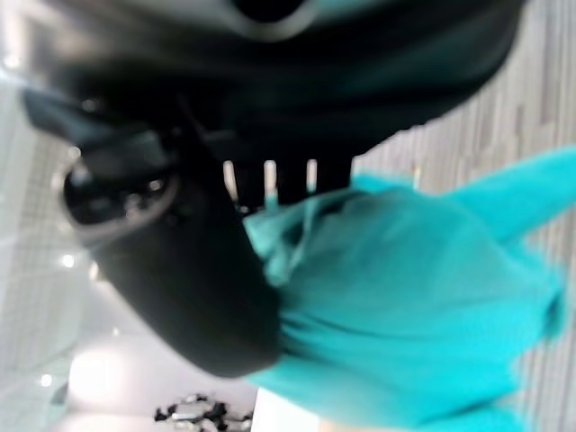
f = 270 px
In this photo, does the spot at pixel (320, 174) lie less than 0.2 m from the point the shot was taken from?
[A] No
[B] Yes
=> [B] Yes
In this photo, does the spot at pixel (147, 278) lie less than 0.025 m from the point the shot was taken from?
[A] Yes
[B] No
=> [B] No
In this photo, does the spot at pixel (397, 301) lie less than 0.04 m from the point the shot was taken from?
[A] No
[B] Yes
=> [A] No
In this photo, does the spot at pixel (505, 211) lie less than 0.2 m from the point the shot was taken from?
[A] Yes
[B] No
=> [A] Yes
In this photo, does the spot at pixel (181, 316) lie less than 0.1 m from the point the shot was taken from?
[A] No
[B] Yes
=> [B] Yes
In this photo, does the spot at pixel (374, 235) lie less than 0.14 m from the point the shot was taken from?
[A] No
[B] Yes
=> [B] Yes
